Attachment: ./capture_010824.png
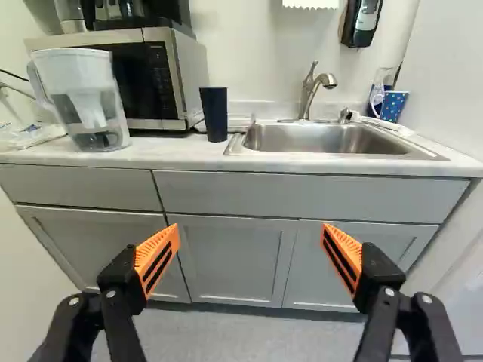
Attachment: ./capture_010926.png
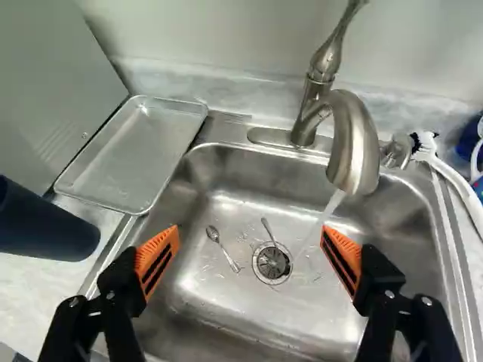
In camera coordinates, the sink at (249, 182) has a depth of 51.6 cm.
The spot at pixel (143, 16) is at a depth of 37.5 cm.
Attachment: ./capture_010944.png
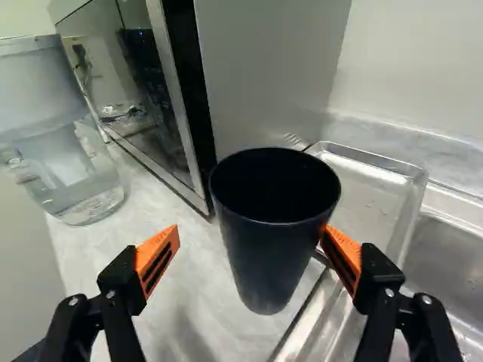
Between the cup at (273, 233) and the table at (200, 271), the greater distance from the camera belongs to the table.
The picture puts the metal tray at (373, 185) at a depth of 36.2 cm.
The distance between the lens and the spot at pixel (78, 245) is 28.3 cm.
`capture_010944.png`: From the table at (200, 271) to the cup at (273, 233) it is 18.8 cm.
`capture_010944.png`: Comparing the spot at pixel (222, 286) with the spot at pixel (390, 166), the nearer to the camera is the spot at pixel (222, 286).
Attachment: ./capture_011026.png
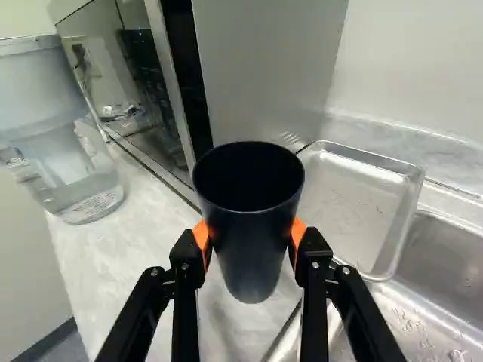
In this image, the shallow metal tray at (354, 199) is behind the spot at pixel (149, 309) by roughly 22.6 cm.
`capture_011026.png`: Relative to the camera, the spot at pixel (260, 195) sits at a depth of 16.8 cm.
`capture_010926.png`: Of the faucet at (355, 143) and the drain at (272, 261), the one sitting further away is the drain.
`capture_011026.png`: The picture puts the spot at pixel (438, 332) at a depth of 33.2 cm.
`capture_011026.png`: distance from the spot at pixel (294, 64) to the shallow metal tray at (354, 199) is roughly 25.5 cm
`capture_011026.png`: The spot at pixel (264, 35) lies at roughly 21.1 cm from the camera.
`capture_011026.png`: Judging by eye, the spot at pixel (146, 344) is 9.9 cm from the camera.
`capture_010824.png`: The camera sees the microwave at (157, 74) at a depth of 57.7 cm.
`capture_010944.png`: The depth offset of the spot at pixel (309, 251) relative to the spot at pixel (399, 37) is -21.2 cm.
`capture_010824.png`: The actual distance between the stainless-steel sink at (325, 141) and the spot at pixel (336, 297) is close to 70.2 cm.
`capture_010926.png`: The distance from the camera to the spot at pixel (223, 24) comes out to 35.5 cm.
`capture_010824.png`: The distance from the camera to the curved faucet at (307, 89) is 81.9 cm.
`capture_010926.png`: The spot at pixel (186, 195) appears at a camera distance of 44.3 cm.
